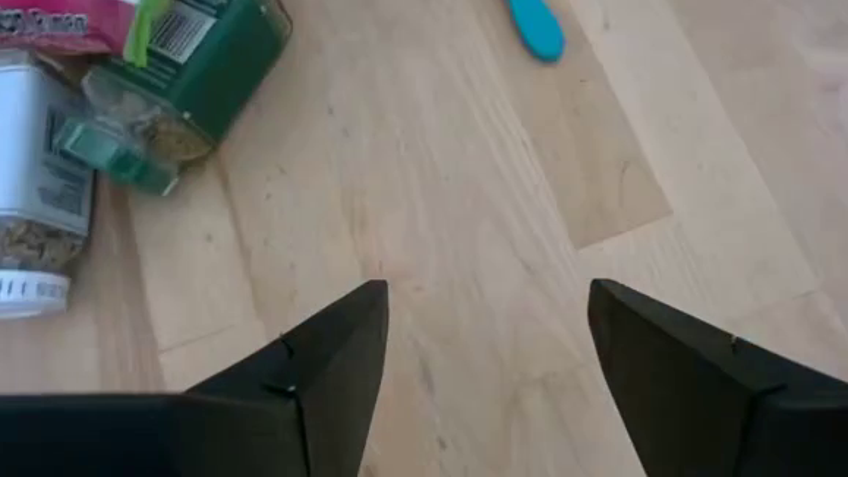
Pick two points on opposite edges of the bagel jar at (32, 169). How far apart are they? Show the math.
True span ≈ 10.3 cm
Opposite edges: (32, 59), (32, 313)
Span in pixels = 313 - 59 = 254 px
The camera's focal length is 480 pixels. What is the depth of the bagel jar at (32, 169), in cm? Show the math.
Depth = focal length · true span / span in pixels = 480 · 10.3 / 254 = 19.5 cm
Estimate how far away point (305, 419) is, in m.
0.06
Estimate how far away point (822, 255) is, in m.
0.20
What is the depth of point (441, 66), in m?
0.23
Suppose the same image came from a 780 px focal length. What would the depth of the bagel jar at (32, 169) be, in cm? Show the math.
Depth = focal length · true span / span in pixels = 780 · 10.3 / 254 = 31.6 cm
